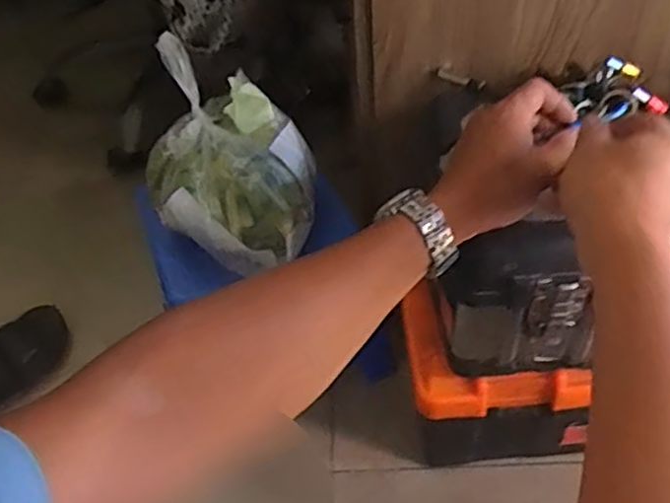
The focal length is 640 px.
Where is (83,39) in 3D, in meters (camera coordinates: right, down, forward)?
(-0.536, -0.451, 1.385)

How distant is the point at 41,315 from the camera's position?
100.9 centimetres

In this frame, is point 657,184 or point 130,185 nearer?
point 657,184

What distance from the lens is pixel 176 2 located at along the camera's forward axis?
0.909m

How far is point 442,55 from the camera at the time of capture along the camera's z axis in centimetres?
65.3

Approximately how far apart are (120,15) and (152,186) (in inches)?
30.26

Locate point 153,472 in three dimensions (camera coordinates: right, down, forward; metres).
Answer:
(-0.100, 0.123, 0.358)

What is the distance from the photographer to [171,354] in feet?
1.224

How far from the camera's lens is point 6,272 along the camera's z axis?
4.603 feet

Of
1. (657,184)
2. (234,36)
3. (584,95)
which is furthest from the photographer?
(234,36)

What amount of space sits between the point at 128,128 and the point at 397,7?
0.785 m

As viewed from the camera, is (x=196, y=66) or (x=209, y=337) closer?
(x=209, y=337)

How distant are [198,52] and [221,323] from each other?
677 millimetres

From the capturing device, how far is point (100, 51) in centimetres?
137.9

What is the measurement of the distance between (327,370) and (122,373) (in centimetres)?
12.4

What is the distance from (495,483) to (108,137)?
97.7 cm

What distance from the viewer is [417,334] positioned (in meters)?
0.677

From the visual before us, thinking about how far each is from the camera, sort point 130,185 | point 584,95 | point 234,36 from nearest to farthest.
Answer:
1. point 584,95
2. point 234,36
3. point 130,185

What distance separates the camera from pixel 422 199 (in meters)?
0.461

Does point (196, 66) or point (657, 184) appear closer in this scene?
point (657, 184)

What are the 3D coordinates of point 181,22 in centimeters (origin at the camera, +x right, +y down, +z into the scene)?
(-22.2, -33.2, 93.8)

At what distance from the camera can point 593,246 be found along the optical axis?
1.176ft

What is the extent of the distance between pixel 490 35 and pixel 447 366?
336 millimetres
